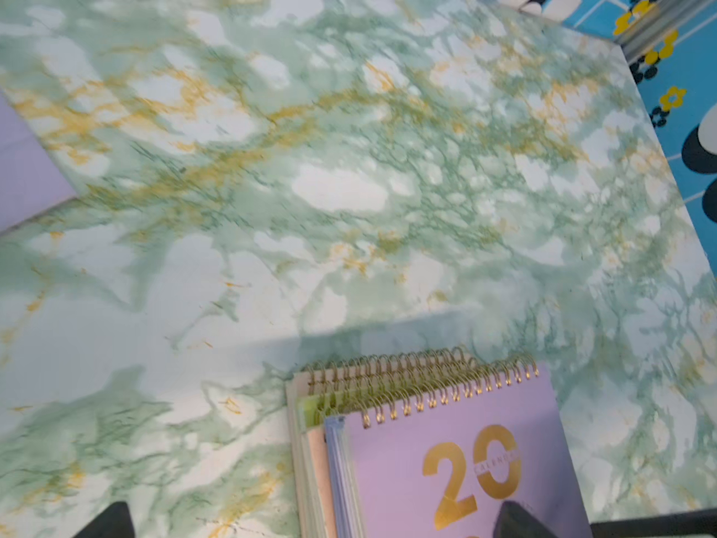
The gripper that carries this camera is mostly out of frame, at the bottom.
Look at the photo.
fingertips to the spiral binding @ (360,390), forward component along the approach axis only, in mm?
125 millimetres.
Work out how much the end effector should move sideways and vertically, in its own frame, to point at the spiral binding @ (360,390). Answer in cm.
3.4 centimetres to the right / 5.9 centimetres down.
